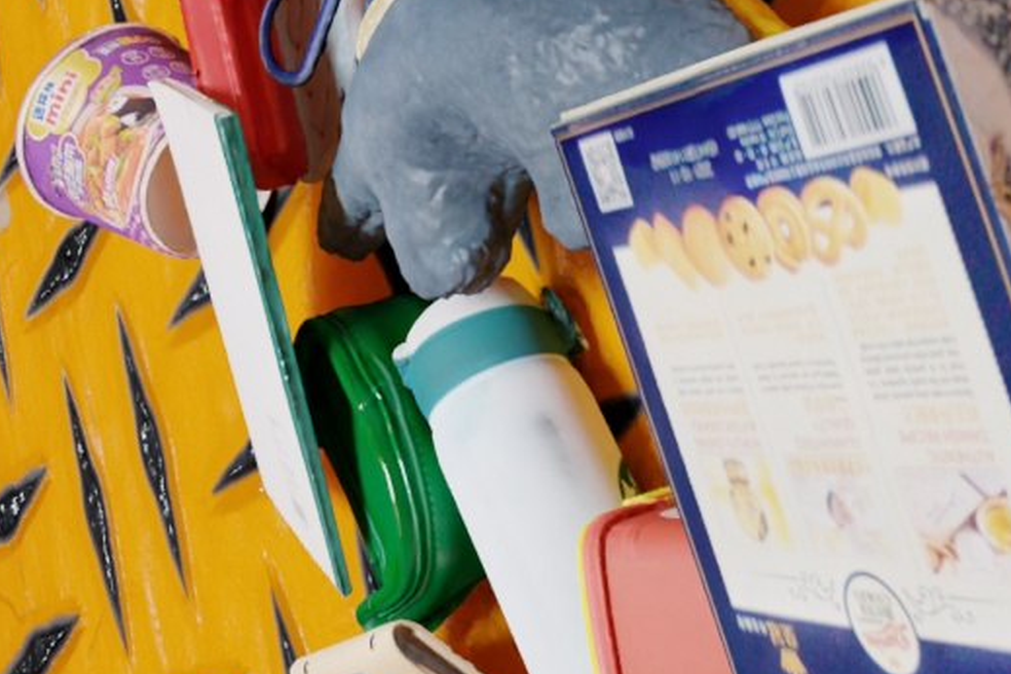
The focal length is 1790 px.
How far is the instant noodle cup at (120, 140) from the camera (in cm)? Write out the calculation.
Opposite edges: (134, 22), (134, 242)
Real size ≈ 11.3 cm
Size in the image = 242 - 22 = 220 px
Distance from the camera = focal length * real size / size in the image = 1790 * 11.3 / 220 = 91.9 cm
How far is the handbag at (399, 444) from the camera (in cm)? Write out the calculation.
Opposite edges: (358, 306), (427, 628)
Real size ≈ 14.1 cm
Size in the image = sqrt((427 - 358)^2 + (628 - 306)^2) = 329 px
Distance from the camera = focal length * real size / size in the image = 1790 * 14.1 / 329 = 76.7 cm
